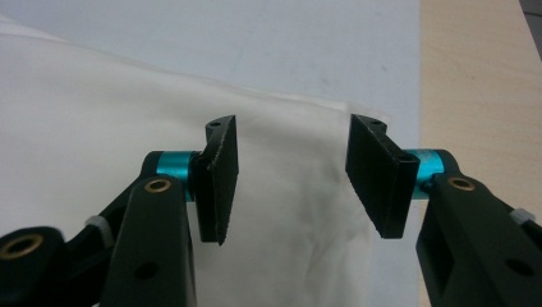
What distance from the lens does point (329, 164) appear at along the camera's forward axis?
154 mm

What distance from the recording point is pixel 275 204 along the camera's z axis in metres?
0.139

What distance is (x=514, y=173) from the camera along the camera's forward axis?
17.8cm

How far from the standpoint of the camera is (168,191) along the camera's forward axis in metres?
0.070

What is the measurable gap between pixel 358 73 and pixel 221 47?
3.92 inches

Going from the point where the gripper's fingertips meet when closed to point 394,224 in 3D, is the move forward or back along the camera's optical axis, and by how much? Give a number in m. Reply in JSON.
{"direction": "back", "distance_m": 0.028}

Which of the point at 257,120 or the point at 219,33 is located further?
the point at 219,33

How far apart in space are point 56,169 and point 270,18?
17.9 cm

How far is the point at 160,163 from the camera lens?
0.270 ft

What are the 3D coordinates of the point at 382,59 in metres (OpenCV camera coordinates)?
(0.082, -0.069, 0.203)

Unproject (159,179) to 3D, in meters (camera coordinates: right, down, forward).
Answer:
(-0.030, 0.007, 0.074)

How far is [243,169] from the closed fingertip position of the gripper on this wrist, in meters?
0.044

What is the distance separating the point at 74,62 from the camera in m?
0.184

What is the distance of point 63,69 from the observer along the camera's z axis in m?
0.180

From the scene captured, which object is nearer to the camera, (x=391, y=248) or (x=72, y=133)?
(x=391, y=248)

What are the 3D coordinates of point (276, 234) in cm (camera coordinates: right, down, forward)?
(0.3, 3.8, 13.0)

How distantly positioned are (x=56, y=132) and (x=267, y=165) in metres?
0.118

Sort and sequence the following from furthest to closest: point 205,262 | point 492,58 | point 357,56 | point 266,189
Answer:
point 492,58 → point 357,56 → point 266,189 → point 205,262

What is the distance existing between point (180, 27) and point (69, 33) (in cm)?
8.1

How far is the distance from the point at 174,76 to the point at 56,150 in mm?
80

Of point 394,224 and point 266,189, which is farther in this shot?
point 266,189

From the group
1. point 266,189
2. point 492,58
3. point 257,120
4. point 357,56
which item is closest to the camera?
point 266,189

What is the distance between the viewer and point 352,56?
20.3cm

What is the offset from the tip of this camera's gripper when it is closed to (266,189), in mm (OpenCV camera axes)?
(-11, 12, 31)

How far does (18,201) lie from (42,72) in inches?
3.63

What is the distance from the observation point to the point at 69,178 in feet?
0.452

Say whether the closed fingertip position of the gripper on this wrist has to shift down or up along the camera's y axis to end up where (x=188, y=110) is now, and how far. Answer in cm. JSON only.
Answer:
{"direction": "up", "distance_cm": 3.2}
